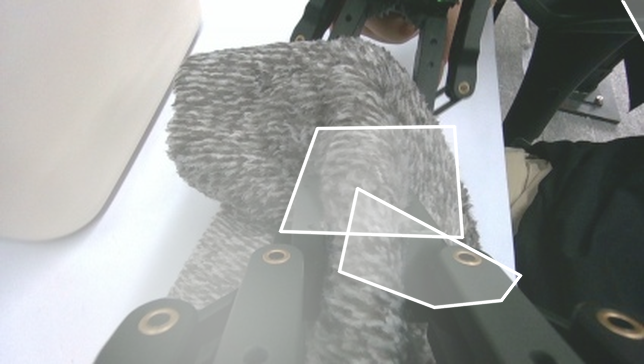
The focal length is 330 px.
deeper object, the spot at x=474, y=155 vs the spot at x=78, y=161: spot at x=474, y=155
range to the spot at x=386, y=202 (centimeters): 7.6
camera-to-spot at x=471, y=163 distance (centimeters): 26.6
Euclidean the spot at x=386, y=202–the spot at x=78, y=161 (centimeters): 20.1
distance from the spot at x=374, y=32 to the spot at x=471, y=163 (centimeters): 13.0
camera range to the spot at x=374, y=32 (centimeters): 21.4
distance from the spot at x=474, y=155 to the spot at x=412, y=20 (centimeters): 15.0
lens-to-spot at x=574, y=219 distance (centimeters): 29.9
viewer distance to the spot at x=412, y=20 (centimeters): 15.8
